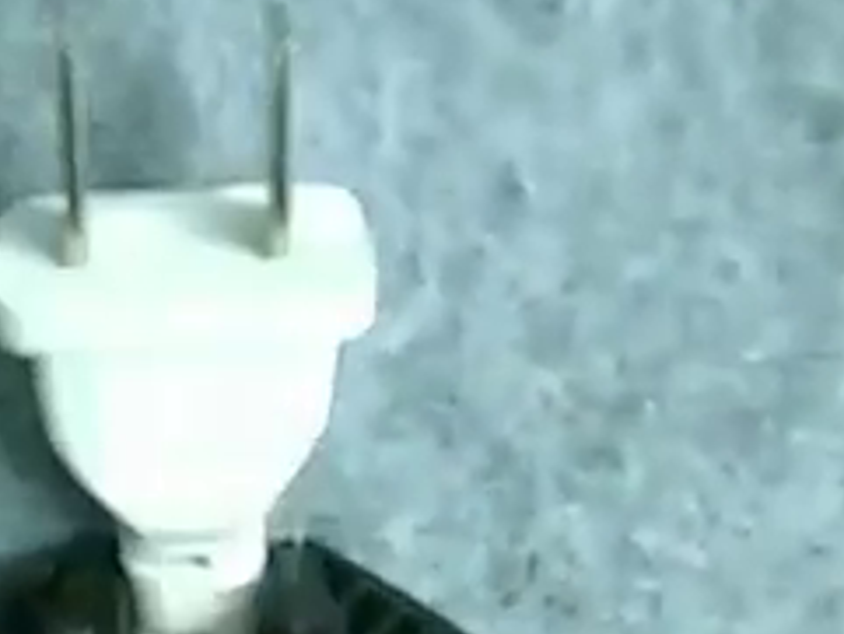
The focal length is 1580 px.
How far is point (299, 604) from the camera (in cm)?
10.7
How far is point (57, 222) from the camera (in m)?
0.099
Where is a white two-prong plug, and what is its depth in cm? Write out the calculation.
Pixel: (183, 324)
Opposite edges: (42, 416), (374, 276)
Size in pixels = sqrt((374 - 42)^2 + (416 - 276)^2) = 360 px
Physical size: about 2.3 cm
Depth = focal length * physical size / size in pixels = 1580 * 2.3 / 360 = 10.1 cm
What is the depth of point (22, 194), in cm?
10.4
